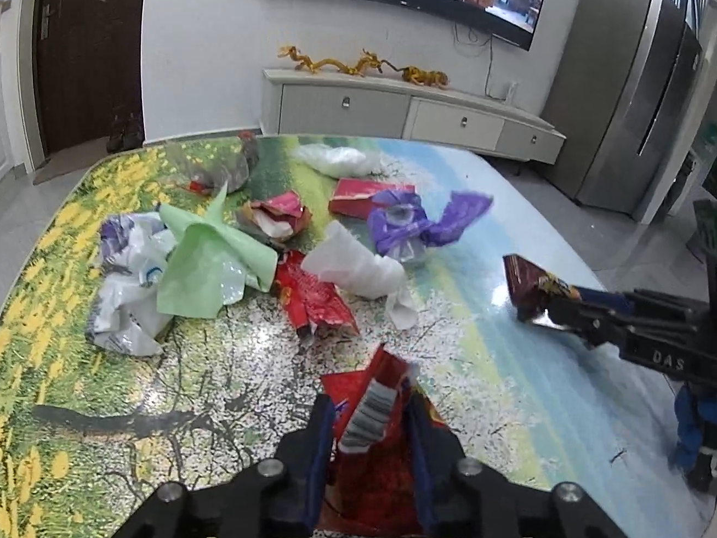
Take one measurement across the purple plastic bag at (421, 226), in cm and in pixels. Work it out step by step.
True span ≈ 7.4 cm
Edge pixels: (367, 225), (467, 227)
Span in the image = √((467 - 367)² + (227 - 225)²) = 100 px
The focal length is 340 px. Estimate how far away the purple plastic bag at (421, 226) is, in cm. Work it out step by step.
Distance from the camera = focal length · true span / span in the image = 340 · 7.4 / 100 = 25.2 cm
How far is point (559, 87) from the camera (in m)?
1.592
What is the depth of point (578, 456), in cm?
16.7
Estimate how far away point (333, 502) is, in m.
0.097
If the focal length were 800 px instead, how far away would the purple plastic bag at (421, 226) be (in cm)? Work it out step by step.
Distance from the camera = focal length · true span / span in the image = 800 · 7.4 / 100 = 59.2 cm
